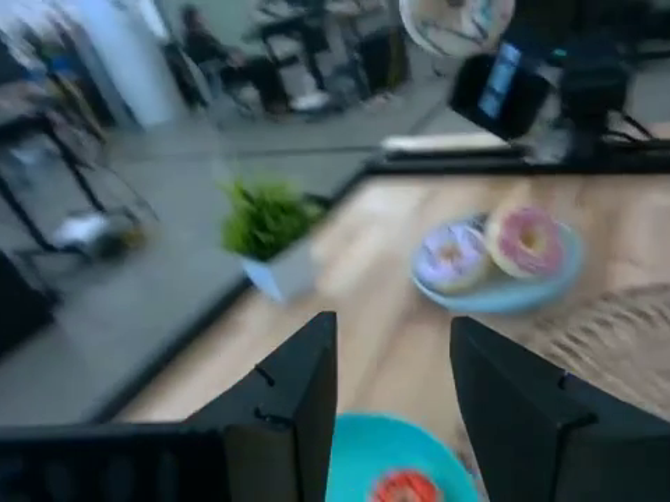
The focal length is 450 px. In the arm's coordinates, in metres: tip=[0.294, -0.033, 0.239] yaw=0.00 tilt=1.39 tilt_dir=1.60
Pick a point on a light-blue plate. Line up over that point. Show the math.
Light-blue plate: pixel (517, 292)
Spot straight below the gripper: below the image
Offset right in the image ≈ 0.120 m
Offset up in the image ≈ 0.297 m
Image right, in the arm's axes = (cos(yaw), sin(yaw)) = (cos(0.00), sin(0.00)) = (1.000, 0.000)
Image up, in the arm's axes = (-sin(yaw), cos(yaw)) = (0.000, 1.000)
Move = offset right * image right + offset up * image up = 0.120 * (1.000, 0.000) + 0.297 * (0.000, 1.000) = (0.120, 0.297) m
New position = tip + move = (0.294, -0.033) + (0.120, 0.297) = (0.414, 0.264) m
Length of the move = sqrt(0.120^2 + 0.297^2) = 0.320 m
Lined up already (within 0.02 m)? 0.320 >= 0.02, so no
